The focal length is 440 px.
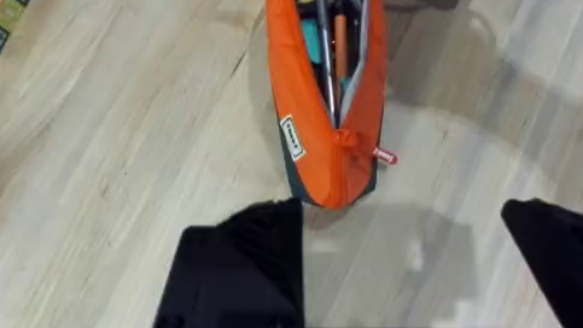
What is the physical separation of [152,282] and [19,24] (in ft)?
0.981

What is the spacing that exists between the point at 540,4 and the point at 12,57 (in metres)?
0.532

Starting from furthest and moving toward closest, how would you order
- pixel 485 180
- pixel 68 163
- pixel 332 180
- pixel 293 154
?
pixel 68 163
pixel 485 180
pixel 293 154
pixel 332 180

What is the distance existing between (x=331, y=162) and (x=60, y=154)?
0.271 meters

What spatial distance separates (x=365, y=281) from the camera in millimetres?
390

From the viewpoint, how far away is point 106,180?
0.423 m

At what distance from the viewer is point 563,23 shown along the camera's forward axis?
1.410 ft

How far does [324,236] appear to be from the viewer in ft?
1.312

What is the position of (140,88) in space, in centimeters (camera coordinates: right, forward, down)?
(-14.8, 44.0, -7.4)

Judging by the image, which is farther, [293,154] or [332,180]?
[293,154]

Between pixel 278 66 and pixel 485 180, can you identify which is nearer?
pixel 278 66

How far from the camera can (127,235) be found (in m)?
0.411

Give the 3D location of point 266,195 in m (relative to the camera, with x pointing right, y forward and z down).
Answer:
(-0.023, 0.411, 0.030)

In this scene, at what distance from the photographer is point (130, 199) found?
418mm

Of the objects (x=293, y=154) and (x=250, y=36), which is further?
(x=250, y=36)

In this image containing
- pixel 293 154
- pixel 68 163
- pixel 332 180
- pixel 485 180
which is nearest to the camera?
pixel 332 180

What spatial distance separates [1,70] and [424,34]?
0.424 meters

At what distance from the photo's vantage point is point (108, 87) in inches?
17.42

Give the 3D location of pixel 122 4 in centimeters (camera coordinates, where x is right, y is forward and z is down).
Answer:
(-17.3, 46.0, -16.3)

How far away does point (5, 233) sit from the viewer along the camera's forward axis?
418 mm

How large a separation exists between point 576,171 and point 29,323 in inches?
20.43

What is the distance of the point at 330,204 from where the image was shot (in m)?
0.363

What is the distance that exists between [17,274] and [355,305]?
0.311 metres
